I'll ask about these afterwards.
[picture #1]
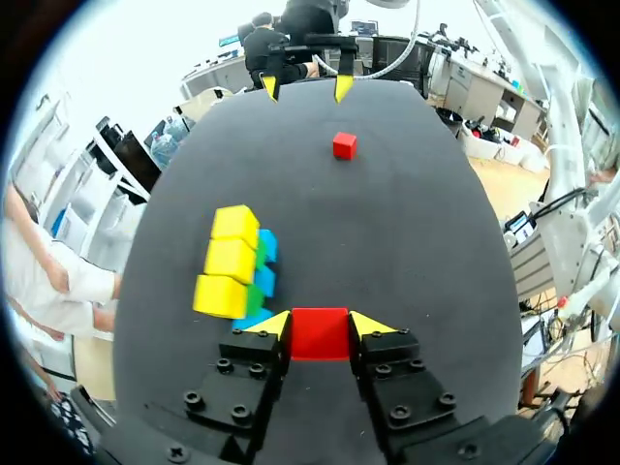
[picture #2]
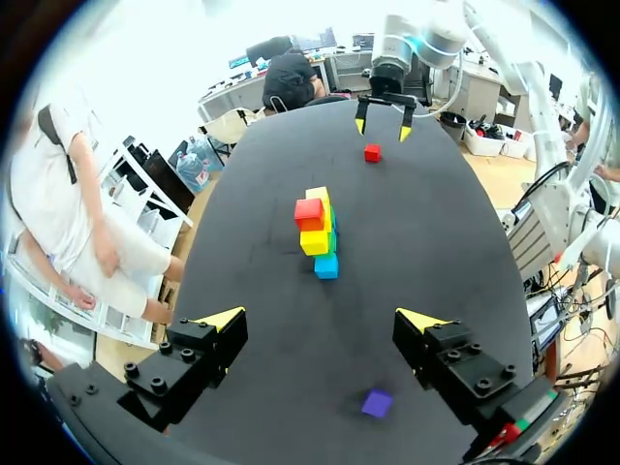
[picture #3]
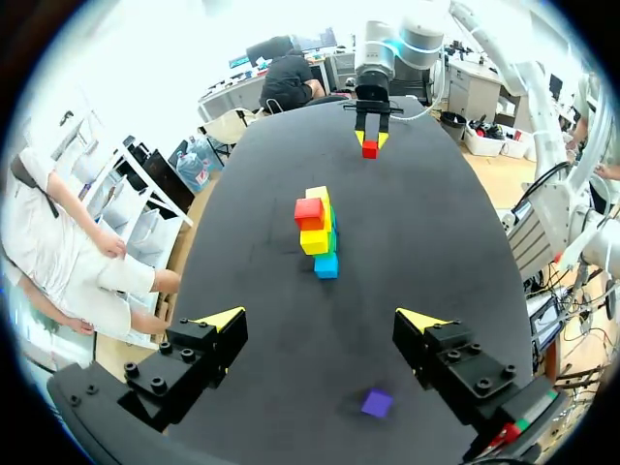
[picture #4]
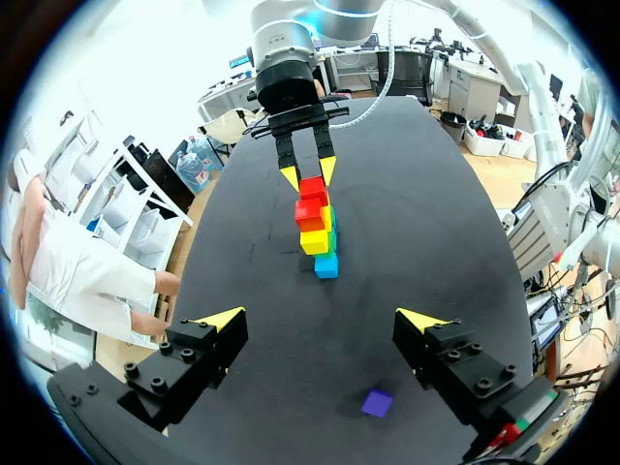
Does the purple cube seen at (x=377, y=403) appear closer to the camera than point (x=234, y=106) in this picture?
yes
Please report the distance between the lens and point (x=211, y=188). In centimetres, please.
188.5 cm
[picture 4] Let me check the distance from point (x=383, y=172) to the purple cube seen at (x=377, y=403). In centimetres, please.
41.6 cm
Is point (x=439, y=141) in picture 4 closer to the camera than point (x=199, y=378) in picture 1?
no
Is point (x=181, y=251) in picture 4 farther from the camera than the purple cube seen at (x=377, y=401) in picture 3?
yes
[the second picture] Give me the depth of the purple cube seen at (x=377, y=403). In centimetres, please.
17.8 cm
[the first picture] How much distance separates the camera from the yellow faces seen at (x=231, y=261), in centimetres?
15.0 cm
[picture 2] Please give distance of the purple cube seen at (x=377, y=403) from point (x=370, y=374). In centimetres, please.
4.8 cm
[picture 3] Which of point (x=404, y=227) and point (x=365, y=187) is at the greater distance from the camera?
point (x=365, y=187)
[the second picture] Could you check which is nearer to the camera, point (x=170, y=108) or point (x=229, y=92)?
point (x=170, y=108)
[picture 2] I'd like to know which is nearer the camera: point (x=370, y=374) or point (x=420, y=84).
point (x=370, y=374)
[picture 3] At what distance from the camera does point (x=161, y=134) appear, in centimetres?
165.5 cm
